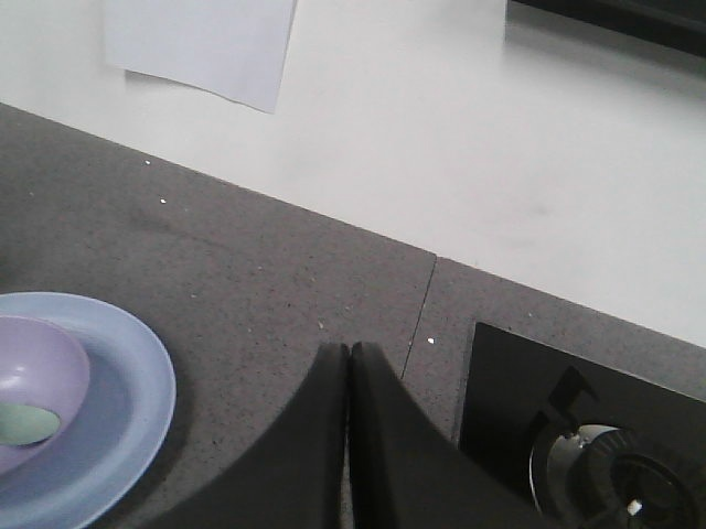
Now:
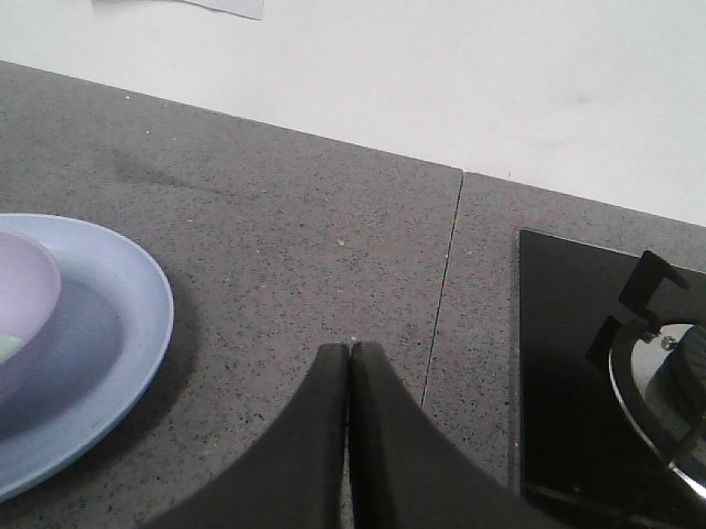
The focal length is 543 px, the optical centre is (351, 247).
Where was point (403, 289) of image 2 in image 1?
hidden
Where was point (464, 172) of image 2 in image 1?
[438, 257]
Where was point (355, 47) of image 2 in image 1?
[350, 146]
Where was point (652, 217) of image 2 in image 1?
[596, 314]
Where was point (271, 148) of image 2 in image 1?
[270, 223]
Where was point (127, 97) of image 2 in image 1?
[147, 162]
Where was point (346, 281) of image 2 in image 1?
hidden
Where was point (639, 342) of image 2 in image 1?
[560, 438]
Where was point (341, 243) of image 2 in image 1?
[321, 325]
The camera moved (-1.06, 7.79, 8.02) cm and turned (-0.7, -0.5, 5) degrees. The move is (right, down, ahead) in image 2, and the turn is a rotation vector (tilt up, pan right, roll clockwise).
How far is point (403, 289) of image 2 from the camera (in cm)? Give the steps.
Match in image 1: hidden, so can't triangulate
Depth ≈ 43.2 cm
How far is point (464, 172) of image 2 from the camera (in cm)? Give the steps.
Match in image 1: (438, 257)
Lens distortion: small
Corrected for the turn = (438, 257) rotated by (0.7, 0.5, -5) degrees = (443, 243)
Shift in y = 243 - 172 = 71 px
Pixels from centre = 243 - 247 = -4 px
Depth = (focal length * move down - pixels from centre * move ahead) / shift = (543 * 7.79 - (-4) * 8.02) / 71 = (4229.97 - (-32.08)) / 71 = 4262.05 / 71 = 60.0 cm
